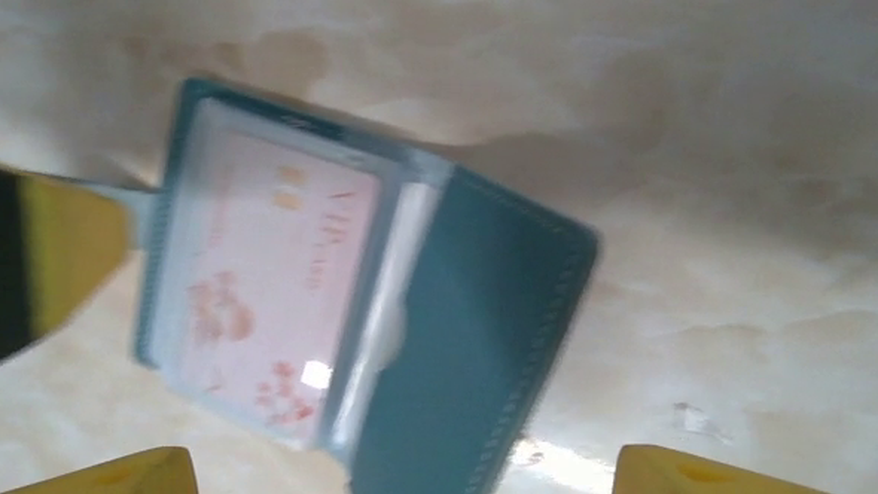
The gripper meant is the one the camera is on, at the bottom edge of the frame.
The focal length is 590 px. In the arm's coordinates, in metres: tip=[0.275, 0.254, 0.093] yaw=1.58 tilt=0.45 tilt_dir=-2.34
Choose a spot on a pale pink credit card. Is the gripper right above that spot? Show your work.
Pale pink credit card: pixel (287, 213)
Spot straight below the gripper: (464, 384)
Offset right in the picture ≈ -0.061 m
Offset up in the picture ≈ 0.036 m
Picture right, in the arm's axes = (cos(yaw), sin(yaw)) = (cos(1.58), sin(1.58)) = (-0.009, 1.000)
Picture up, in the arm's axes = (-sin(yaw), cos(yaw)) = (-1.000, -0.009)
Move = offset right × picture right + offset up × picture up = -0.061 × (-0.009, 1.000) + 0.036 × (-1.000, -0.009) = (-0.035, -0.061) m
Target = tip + move = (0.275, 0.254) + (-0.035, -0.061) = (0.240, 0.193) m
Distance to move = √((-0.035)² + (-0.061)²) = 0.070 m
Lined up (within 0.02 m)? 0.070 ≥ 0.02, so no
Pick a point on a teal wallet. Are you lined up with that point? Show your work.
Teal wallet: pixel (357, 298)
Spot straight below the gripper: (464, 384)
Offset right in the picture ≈ -0.040 m
Offset up in the picture ≈ 0.010 m
Picture right, in the arm's axes = (cos(yaw), sin(yaw)) = (cos(1.58), sin(1.58)) = (-0.009, 1.000)
Picture up, in the arm's axes = (-sin(yaw), cos(yaw)) = (-1.000, -0.009)
Move = offset right × picture right + offset up × picture up = -0.040 × (-0.009, 1.000) + 0.010 × (-1.000, -0.009) = (-0.010, -0.040) m
Target = tip + move = (0.275, 0.254) + (-0.010, -0.040) = (0.265, 0.214) m
Distance to move = √((-0.010)² + (-0.040)²) = 0.041 m
Lined up (within 0.02 m)? 0.041 ≥ 0.02, so no
